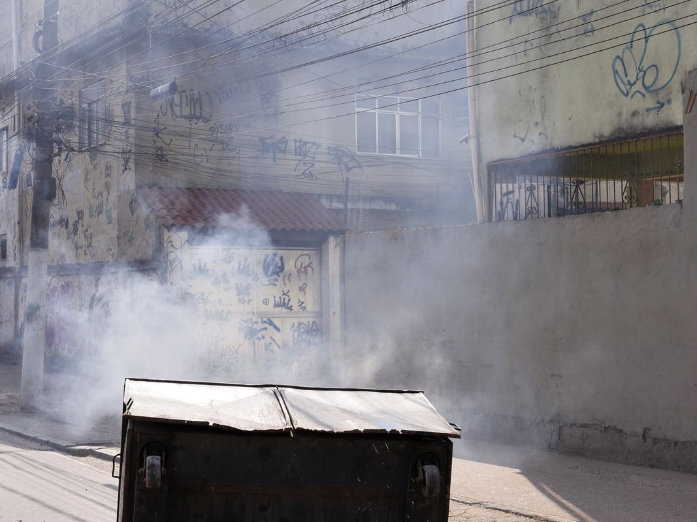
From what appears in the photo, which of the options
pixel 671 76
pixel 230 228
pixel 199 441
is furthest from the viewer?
pixel 230 228

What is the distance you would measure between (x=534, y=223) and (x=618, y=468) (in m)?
2.66

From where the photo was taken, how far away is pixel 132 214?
1739 cm

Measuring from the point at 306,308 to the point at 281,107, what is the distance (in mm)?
4549

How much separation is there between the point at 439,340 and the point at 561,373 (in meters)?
1.93

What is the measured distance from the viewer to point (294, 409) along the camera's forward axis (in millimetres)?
4410

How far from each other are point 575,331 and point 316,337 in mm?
7910

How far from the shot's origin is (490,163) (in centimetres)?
1214

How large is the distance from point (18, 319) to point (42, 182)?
1066 cm

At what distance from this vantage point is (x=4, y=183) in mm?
24778

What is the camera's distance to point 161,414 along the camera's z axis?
4.02m

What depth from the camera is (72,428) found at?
11759 millimetres

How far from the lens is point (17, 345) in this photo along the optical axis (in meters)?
23.4

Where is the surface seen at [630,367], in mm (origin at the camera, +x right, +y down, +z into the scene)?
(2616, 990, 8350)

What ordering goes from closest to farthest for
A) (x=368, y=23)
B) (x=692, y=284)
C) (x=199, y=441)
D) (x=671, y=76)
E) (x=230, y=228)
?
(x=199, y=441) → (x=692, y=284) → (x=671, y=76) → (x=230, y=228) → (x=368, y=23)

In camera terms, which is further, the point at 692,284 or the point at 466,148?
the point at 466,148

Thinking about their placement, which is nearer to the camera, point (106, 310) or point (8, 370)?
point (106, 310)

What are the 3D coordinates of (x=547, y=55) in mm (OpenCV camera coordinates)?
(2499, -2593, 11362)

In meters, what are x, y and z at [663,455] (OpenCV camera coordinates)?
(2.79, 1.72, 7.97)

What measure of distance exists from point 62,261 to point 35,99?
7265mm

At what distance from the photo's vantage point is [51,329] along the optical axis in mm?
20868

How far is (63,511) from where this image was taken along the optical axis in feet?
22.4

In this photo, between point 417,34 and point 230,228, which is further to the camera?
point 417,34
